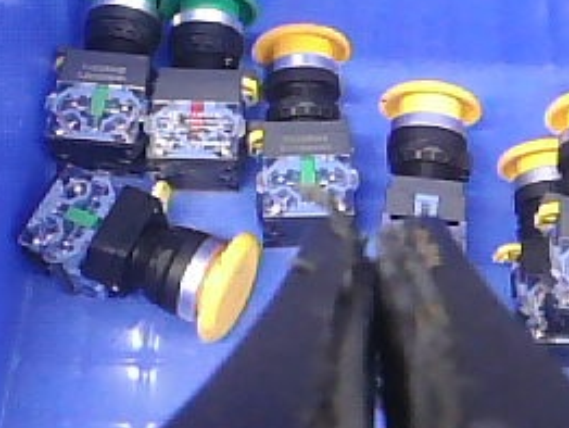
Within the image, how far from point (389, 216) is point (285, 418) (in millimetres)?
297

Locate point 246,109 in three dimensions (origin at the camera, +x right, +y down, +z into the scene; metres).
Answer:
(-0.015, -0.039, 0.406)

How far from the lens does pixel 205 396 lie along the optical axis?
0.080m

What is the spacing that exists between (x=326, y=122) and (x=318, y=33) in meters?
0.037

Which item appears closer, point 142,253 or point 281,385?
point 281,385

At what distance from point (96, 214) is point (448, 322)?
0.297 metres

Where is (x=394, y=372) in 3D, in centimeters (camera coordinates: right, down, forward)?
(1.0, 1.5, 10.2)

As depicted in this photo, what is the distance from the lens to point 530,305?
35.7 centimetres

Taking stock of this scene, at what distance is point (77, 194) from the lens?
381mm

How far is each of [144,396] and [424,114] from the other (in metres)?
0.137

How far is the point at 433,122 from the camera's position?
1.257 feet

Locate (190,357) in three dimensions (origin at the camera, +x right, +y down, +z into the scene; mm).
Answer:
(-32, 48, 383)

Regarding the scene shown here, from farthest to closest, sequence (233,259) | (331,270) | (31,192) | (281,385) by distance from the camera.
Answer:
(31,192) > (233,259) > (331,270) > (281,385)

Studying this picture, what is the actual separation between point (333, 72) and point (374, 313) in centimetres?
29.8

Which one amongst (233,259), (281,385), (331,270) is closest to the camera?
(281,385)

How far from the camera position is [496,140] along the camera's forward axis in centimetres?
41.4

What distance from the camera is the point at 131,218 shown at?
1.231 feet

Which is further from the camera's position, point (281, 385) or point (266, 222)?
point (266, 222)

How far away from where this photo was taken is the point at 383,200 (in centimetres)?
39.8

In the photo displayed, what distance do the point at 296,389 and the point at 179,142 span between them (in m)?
0.314

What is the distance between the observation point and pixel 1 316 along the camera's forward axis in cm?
37.2

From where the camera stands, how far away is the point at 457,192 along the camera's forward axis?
371mm

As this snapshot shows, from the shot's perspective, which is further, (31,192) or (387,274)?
(31,192)
